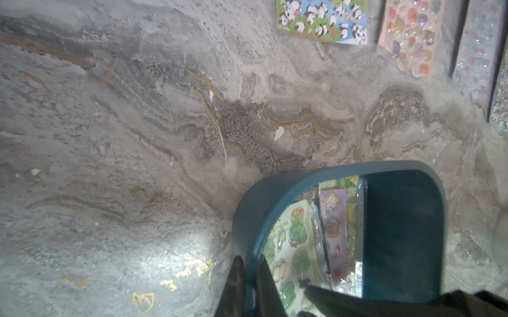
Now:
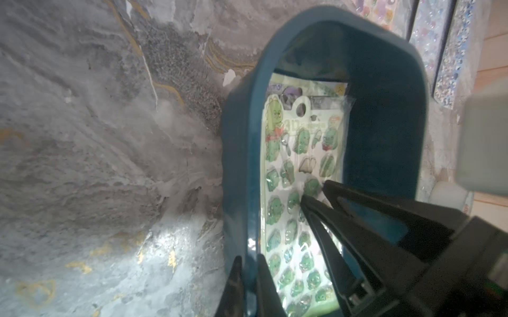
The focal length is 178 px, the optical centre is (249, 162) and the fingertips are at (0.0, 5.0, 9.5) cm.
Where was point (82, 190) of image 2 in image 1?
[175, 227]
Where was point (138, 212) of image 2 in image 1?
[209, 244]
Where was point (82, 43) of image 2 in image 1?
[182, 124]
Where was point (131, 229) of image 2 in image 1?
[204, 257]
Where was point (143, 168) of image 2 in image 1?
[214, 209]
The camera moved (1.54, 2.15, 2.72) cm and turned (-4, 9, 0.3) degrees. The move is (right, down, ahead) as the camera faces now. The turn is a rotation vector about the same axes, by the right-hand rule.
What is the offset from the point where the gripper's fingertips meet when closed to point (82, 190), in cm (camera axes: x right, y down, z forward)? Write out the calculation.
Same point in image 1: (175, 227)
Lens distortion: small
Corrected for the turn = (175, 227) rotated by (4, -9, -0.3) degrees = (142, 218)
Shift in x = 142 - 82 = 60 px
Pixels from centre = 142 - 249 = -107 px
Depth = (focal length * move right - pixels from centre * move ahead) / shift = (178 * 1.54 - (-107) * 2.72) / 60 = (274.12 - (-291.04)) / 60 = 565.16 / 60 = 9.4 cm
Right of the camera = (x - centre x) * depth / focal length = (82 - 249) * 9.4 / 178 = -8.8 cm
Down from the camera = (y - centre y) * depth / focal length = (190 - 162) * 9.4 / 178 = 1.5 cm
Offset = (right, down, depth) - fingertips = (-8.8, 1.5, 9.4) - (0.0, 5.0, 9.5) = (-8.8, -3.5, -0.1) cm
If I closed now, would that point be between the fingertips? no
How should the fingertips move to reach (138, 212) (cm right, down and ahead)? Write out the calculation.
Same point in image 1: (209, 244)
Lens distortion: small
Corrected for the turn = (209, 244) rotated by (4, -9, -0.3) degrees = (180, 233)
Shift in x = 180 - 138 = 42 px
Pixels from centre = 180 - 249 = -69 px
Depth = (focal length * move right - pixels from centre * move ahead) / shift = (178 * 1.54 - (-69) * 2.72) / 42 = (274.12 - (-187.68)) / 42 = 461.8 / 42 = 11.0 cm
Right of the camera ~ -6.9 cm
Down from the camera ~ 2.9 cm
Offset = (right, down, depth) - fingertips = (-6.9, 2.9, 11.0) - (0.0, 5.0, 9.5) = (-6.9, -2.1, 1.5) cm
If I closed now, would that point be between the fingertips? no
